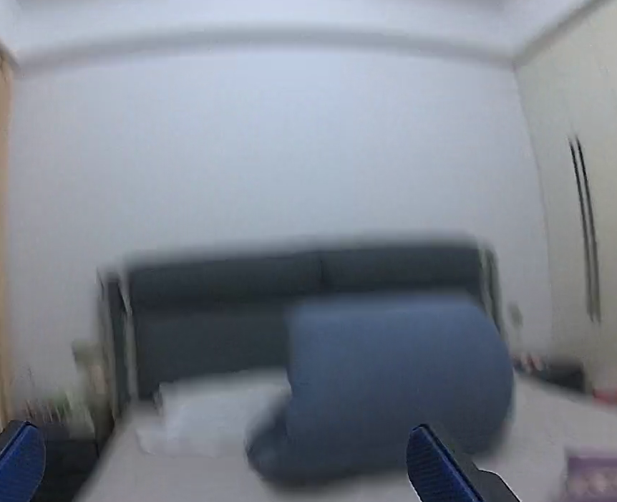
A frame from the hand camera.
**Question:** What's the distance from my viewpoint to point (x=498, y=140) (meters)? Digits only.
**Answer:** 2.760

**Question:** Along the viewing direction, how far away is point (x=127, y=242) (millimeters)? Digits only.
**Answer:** 2363

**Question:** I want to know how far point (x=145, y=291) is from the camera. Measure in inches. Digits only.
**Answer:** 89.0

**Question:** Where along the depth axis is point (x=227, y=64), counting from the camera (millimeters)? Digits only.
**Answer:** 2505

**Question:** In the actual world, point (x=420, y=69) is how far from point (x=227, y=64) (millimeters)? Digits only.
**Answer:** 1227

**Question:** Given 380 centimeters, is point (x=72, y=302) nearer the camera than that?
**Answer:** Yes

